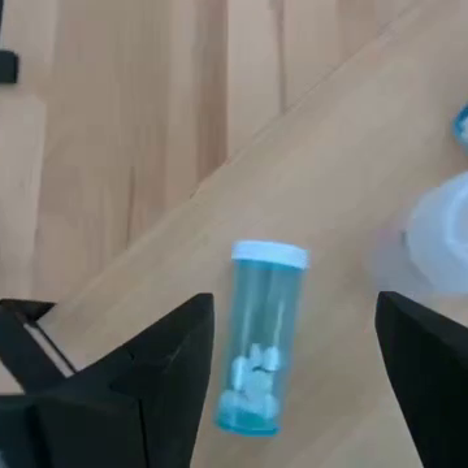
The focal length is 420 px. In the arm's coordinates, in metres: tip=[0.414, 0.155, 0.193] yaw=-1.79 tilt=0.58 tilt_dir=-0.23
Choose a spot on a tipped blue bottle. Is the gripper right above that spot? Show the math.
Tipped blue bottle: at (261, 334)
Going straight down, the gripper lands at: (284, 312)
Gap right in the picture ≈ -0.008 m
Gap up in the picture ≈ -0.007 m
Picture right, in the arm's axes = (cos(yaw), sin(yaw)) = (cos(-1.79), sin(-1.79)) = (-0.217, -0.976)
Picture up, in the arm's axes = (-sin(yaw), cos(yaw)) = (0.976, -0.217)
Move = gap right · picture right + gap up · picture up = -0.008 · (-0.217, -0.976) + (-0.007) · (0.976, -0.217) = (-0.005, 0.009) m
New position = tip + move = (0.414, 0.155) + (-0.005, 0.009) = (0.409, 0.164) m
Distance to move = √((-0.005)² + 0.009²) = 0.010 m
Lined up (within 0.02 m)? 0.010 < 0.02, so yes
